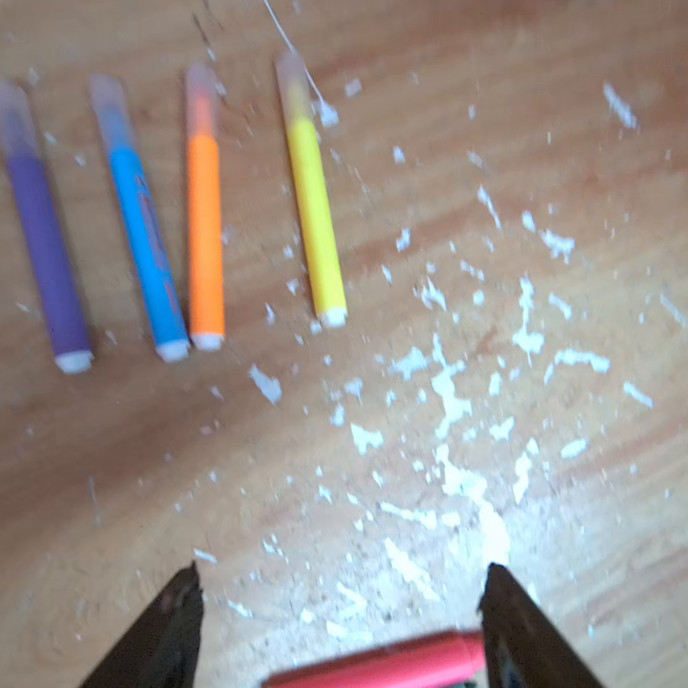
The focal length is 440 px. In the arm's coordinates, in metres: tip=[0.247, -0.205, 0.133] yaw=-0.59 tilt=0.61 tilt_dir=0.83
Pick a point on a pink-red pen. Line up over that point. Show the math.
Pink-red pen: pixel (375, 677)
Spot straight below the gripper: (304, 488)
Error right in the image ~ 0.032 m
Error up in the image ~ -0.078 m
Image right, in the arm's axes = (cos(yaw), sin(yaw)) = (cos(-0.59), sin(-0.59)) = (0.831, -0.556)
Image up, in the arm's axes = (-sin(yaw), cos(yaw)) = (0.556, 0.831)
Move = error right * image right + error up * image up = 0.032 * (0.831, -0.556) + (-0.078) * (0.556, 0.831) = (-0.017, -0.083) m
New position = tip + move = (0.247, -0.205) + (-0.017, -0.083) = (0.230, -0.288) m
Distance to move = sqrt((-0.017)**2 + (-0.083)**2) = 0.085 m
Lined up before moving (within 0.02 m)? 0.085 >= 0.02, so no
